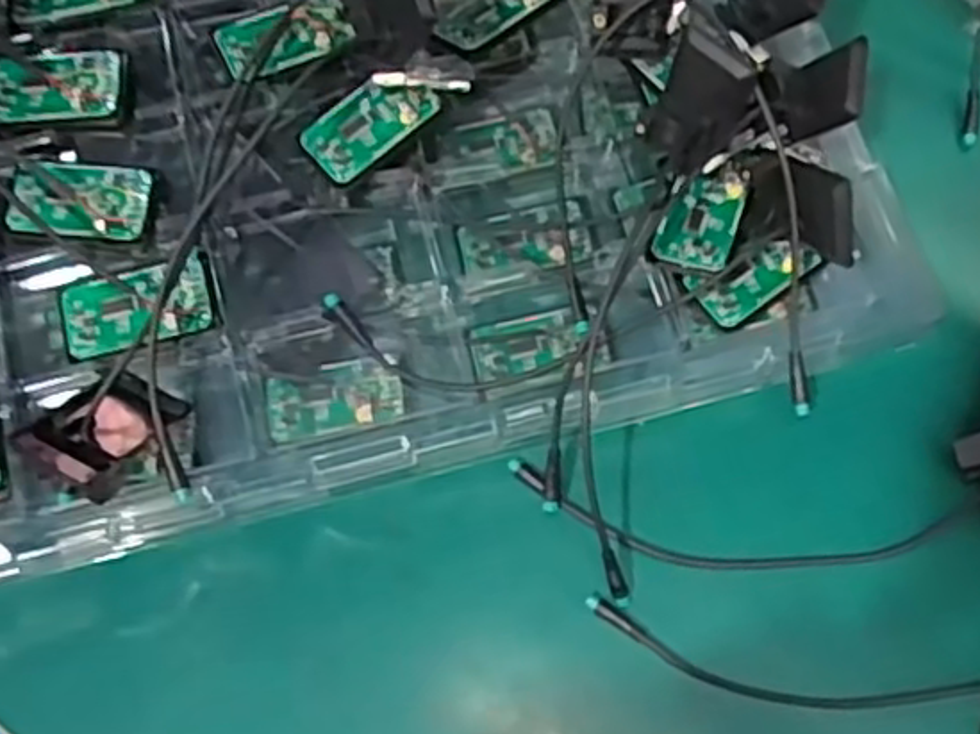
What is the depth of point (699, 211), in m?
0.573
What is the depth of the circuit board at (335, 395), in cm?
58.3
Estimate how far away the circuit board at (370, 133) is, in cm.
58.1
